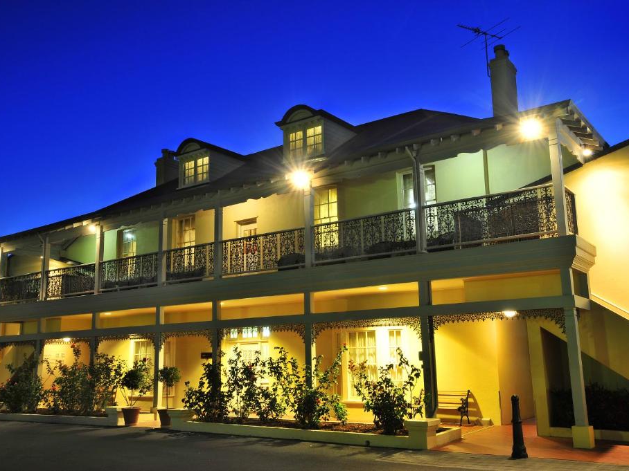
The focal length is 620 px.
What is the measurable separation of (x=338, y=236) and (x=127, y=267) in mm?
7627

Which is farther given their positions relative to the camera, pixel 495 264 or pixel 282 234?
pixel 282 234

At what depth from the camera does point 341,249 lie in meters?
14.0

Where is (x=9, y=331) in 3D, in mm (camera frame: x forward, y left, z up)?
(25323, 12382, -3907)

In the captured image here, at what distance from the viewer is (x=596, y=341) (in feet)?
39.3

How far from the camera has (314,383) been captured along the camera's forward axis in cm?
1379

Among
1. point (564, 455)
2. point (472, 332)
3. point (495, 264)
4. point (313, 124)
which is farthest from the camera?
point (313, 124)

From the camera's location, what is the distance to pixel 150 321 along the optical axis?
20.2 meters

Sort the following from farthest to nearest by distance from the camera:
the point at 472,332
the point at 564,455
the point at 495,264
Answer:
the point at 472,332 > the point at 495,264 > the point at 564,455

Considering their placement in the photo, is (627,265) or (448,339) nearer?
(627,265)

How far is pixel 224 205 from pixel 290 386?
5032mm

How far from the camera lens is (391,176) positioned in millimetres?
16040

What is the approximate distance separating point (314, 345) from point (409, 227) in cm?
334

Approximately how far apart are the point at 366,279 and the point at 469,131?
3.73 meters

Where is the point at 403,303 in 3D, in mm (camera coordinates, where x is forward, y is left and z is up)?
(15594, -2229, -1717)

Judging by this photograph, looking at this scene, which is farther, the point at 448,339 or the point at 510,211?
the point at 448,339

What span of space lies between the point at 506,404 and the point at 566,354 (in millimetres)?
1798

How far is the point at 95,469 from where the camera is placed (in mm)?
9722

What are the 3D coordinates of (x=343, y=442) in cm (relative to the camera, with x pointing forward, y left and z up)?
(1176, -56, -392)

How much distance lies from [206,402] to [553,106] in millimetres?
9664

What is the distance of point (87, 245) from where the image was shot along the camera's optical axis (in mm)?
24201

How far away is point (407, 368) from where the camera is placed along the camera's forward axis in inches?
607

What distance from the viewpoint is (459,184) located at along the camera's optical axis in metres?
15.0
